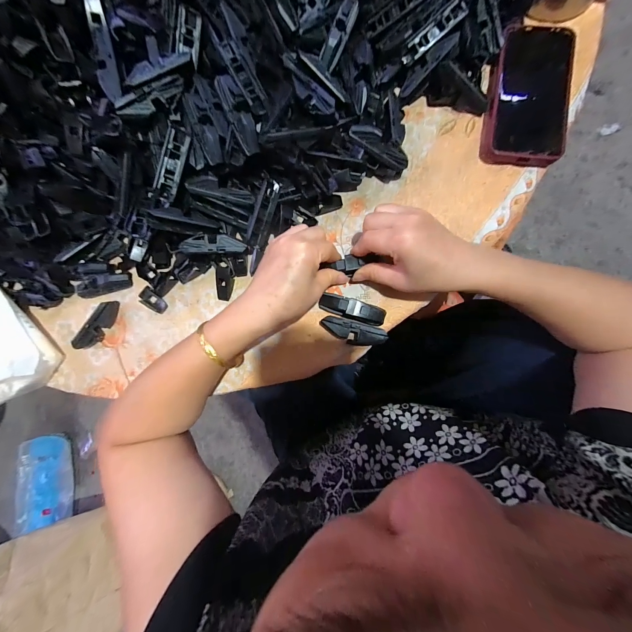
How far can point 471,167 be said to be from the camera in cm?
30.0

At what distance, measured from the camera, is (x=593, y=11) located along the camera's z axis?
29.0 centimetres

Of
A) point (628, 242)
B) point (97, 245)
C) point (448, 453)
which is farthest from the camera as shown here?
point (628, 242)

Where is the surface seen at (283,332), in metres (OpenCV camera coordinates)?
(-0.038, 0.020, 0.315)

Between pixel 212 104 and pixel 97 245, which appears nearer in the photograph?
pixel 212 104

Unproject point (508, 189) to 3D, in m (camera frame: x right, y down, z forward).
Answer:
(0.214, -0.141, 0.296)

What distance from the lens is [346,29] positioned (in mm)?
293

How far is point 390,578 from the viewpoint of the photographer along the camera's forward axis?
67mm

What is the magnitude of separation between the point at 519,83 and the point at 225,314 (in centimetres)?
46.8

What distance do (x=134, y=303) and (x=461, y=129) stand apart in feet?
1.471

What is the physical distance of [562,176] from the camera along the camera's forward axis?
0.881 metres

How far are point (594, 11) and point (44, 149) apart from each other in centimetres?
61.9

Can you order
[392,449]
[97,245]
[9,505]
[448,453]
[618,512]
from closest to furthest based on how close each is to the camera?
[618,512] < [448,453] < [392,449] < [97,245] < [9,505]

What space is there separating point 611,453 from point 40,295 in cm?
59.4

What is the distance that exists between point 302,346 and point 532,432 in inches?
9.58

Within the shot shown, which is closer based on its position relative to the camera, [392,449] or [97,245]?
[392,449]

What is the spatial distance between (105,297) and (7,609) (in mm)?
999

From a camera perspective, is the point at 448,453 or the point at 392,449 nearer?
the point at 448,453

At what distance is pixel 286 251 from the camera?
244 mm

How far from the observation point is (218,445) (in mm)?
1037

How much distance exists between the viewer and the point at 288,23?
29.0cm

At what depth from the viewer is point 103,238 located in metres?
0.335

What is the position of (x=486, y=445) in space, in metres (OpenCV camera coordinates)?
(0.164, 0.125, 0.256)
